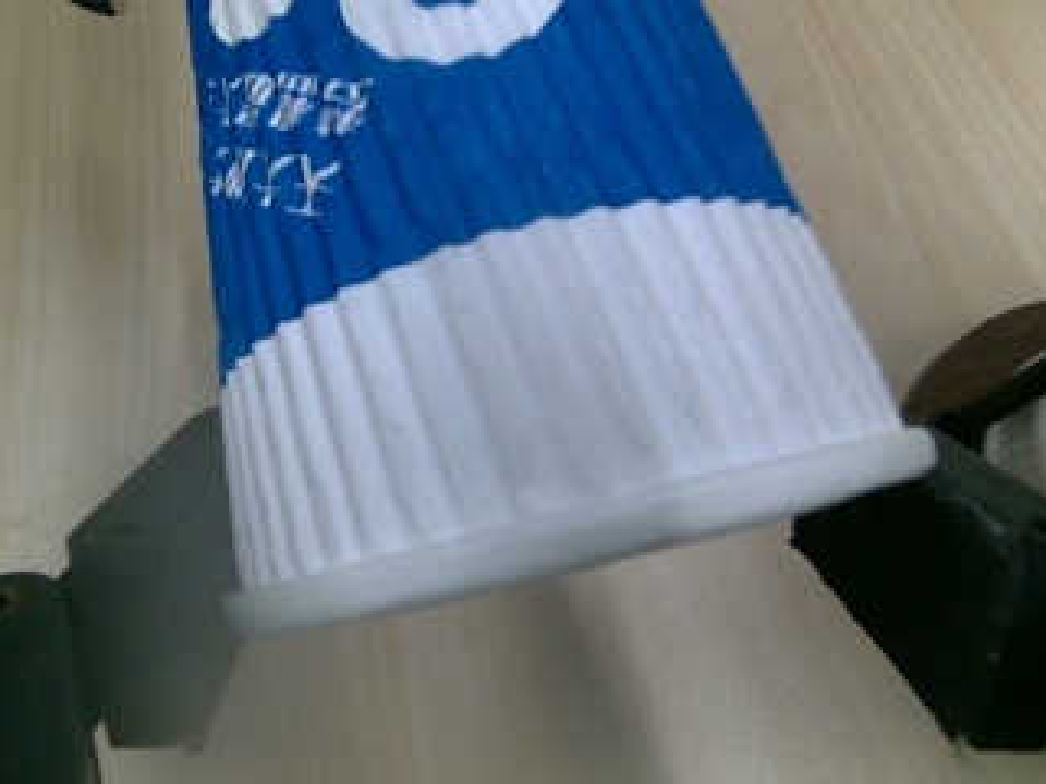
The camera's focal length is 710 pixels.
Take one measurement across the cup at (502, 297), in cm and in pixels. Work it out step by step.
Actual size ≈ 5.5 cm
Edges: (220, 316), (830, 276)
Size in pixels = √((830 − 220)² + (316 − 276)²) = 611 px
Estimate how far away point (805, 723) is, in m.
0.15
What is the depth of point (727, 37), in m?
0.23
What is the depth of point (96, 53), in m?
0.22
